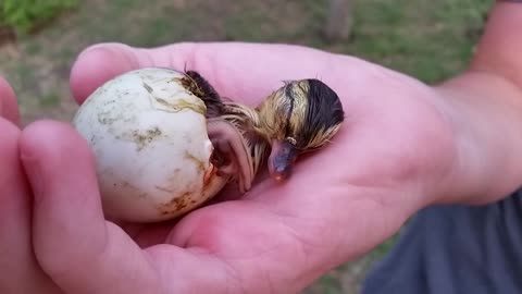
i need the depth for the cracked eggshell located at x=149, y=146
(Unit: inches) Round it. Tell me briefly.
Estimated at 12 inches.
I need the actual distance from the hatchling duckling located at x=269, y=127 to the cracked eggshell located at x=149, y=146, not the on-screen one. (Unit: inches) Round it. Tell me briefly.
I'd say 2 inches.
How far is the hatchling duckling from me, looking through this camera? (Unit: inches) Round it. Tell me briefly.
14 inches, roughly.
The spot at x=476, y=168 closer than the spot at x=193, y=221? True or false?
false
